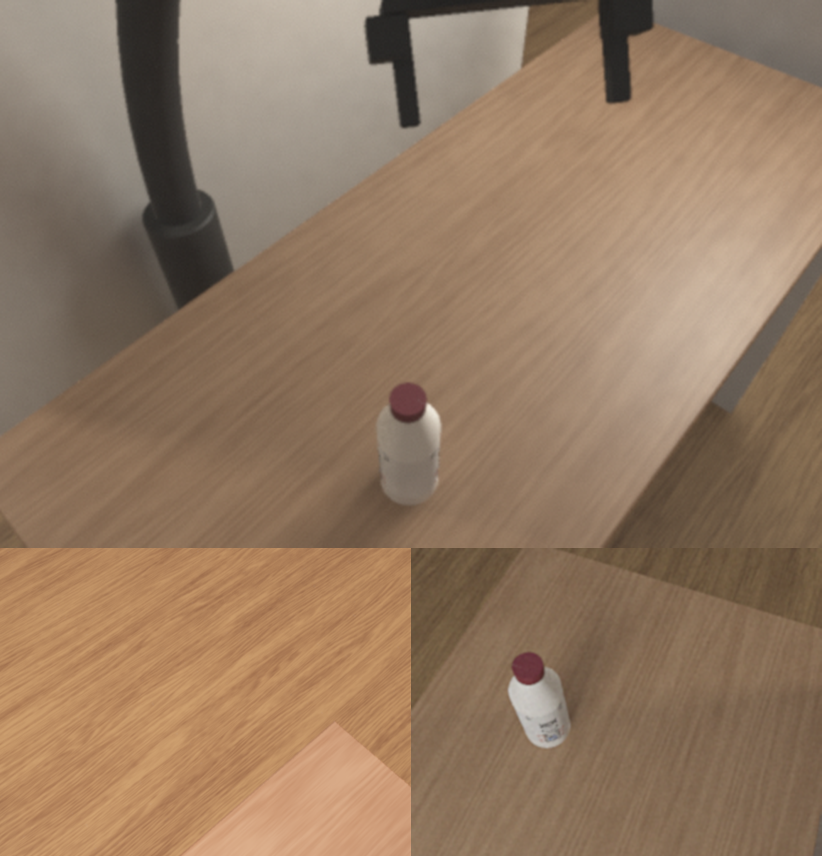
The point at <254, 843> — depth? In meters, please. 0.57
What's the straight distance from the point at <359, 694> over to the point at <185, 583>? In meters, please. 0.73
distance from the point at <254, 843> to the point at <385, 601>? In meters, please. 1.45
